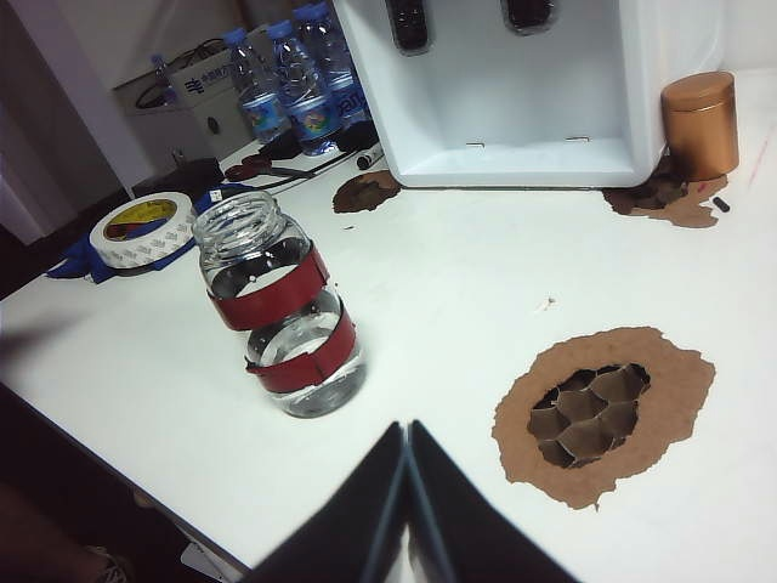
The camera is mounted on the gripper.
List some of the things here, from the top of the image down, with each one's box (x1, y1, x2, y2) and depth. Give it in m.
- white plastic box: [334, 0, 725, 187], 0.448 m
- plastic water bottle: [301, 1, 370, 128], 0.749 m
- plastic water bottle: [267, 19, 340, 155], 0.719 m
- plastic water bottle: [223, 28, 290, 143], 0.848 m
- plastic water bottle: [151, 53, 177, 104], 1.941 m
- copper colored canister: [662, 72, 739, 181], 0.378 m
- black marker: [357, 143, 384, 170], 0.657 m
- scissors: [225, 154, 316, 181], 0.796 m
- blue cloth: [46, 183, 251, 284], 0.665 m
- glass jar: [193, 191, 365, 418], 0.285 m
- white tape roll: [90, 192, 195, 268], 0.615 m

